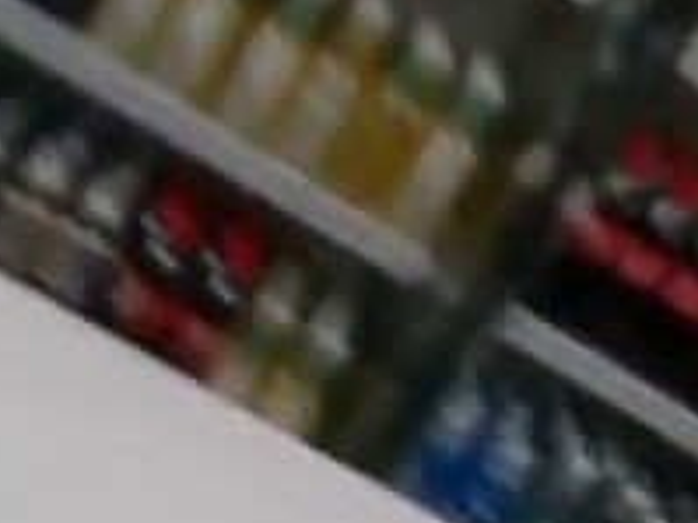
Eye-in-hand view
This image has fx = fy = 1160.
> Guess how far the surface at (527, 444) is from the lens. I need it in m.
Estimated at 1.47 metres.
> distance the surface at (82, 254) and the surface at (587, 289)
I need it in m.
About 0.58 metres, straight-line.
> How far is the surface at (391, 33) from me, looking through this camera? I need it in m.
1.32 metres, roughly.
